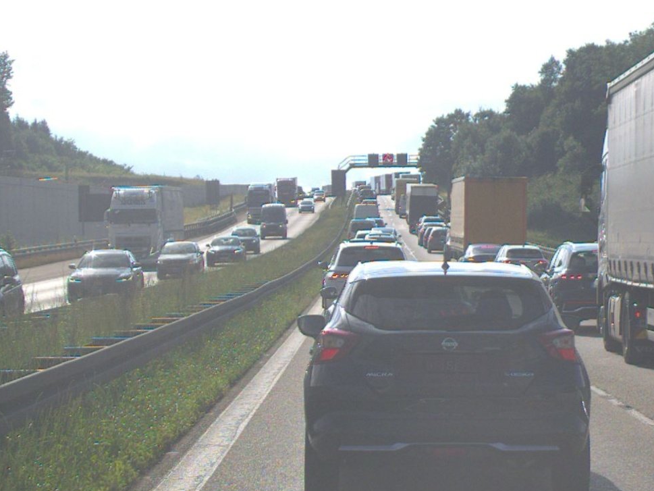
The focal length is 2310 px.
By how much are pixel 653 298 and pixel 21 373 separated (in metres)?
17.0

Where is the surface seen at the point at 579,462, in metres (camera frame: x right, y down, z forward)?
(1.47, 1.26, 13.46)

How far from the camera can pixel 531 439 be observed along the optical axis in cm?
1337

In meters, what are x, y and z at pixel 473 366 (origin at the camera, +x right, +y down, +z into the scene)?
(0.86, 0.71, 13.55)

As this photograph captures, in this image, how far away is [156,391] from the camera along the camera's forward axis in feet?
61.2

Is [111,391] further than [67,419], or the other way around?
[111,391]

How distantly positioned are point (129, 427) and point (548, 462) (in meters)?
3.82

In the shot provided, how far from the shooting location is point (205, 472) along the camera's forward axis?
52.3ft

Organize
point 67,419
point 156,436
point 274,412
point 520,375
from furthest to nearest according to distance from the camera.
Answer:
point 274,412
point 156,436
point 67,419
point 520,375

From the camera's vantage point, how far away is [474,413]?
531 inches

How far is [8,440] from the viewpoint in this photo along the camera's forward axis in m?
13.1

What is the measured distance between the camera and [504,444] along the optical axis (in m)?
13.3

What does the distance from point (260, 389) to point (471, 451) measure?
12.2 meters

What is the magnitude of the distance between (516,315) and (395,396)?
847 mm

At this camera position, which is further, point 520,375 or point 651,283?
point 651,283

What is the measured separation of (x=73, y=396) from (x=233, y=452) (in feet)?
6.97

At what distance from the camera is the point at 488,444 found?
43.9 ft

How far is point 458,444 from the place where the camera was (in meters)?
13.4

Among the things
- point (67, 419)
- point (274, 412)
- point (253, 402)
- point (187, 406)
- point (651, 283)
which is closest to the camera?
point (67, 419)

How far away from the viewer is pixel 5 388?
13.7 meters

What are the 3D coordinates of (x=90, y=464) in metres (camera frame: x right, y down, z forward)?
(-1.40, 1.29, 13.75)

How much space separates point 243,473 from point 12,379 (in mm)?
2719
